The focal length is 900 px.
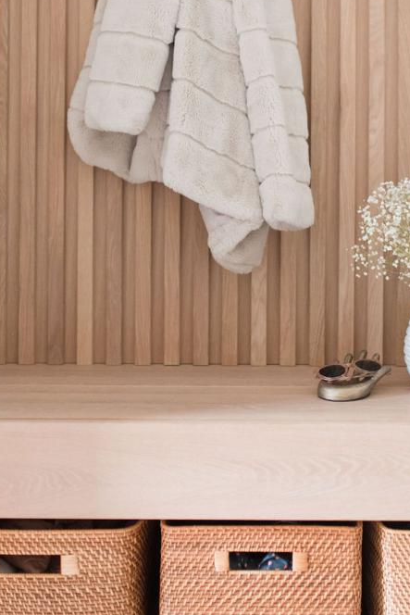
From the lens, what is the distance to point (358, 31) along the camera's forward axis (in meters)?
1.96

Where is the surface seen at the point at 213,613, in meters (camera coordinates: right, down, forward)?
(0.02, 0.52, 1.62)

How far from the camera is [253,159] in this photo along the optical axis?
6.04 ft

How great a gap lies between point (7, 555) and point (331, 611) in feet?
1.87

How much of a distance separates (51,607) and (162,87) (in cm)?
102

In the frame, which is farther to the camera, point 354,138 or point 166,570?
point 354,138

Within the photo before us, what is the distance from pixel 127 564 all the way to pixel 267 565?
0.80 feet

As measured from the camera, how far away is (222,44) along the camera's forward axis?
5.97 feet

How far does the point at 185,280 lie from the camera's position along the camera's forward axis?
6.70ft

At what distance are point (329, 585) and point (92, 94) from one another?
3.42 ft

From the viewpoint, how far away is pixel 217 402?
169 cm

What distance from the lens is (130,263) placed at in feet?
6.72

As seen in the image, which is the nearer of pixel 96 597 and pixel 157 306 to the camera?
pixel 96 597

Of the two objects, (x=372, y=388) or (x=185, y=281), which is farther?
(x=185, y=281)

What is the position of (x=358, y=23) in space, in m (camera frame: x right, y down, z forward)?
(0.35, -0.64, 1.96)

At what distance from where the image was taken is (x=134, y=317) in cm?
205

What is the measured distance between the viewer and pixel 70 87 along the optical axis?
2.02 meters

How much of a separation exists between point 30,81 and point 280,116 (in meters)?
0.60

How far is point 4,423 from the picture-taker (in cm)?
157

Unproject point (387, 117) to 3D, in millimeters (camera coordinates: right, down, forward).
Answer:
(412, -428, 1975)

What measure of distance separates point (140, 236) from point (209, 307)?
23 centimetres
